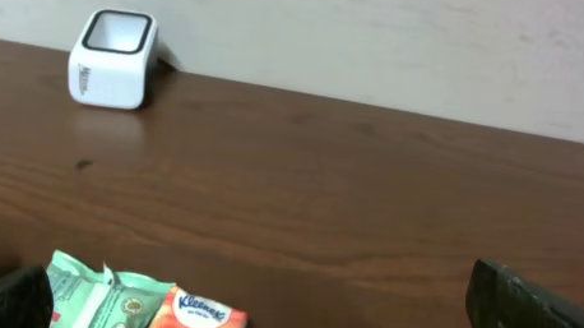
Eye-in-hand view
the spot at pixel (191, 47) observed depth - 0.590m
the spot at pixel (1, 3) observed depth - 0.565m
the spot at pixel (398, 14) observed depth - 0.556m
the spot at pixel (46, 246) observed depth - 0.294m
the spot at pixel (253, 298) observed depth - 0.296m
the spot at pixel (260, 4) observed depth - 0.555m
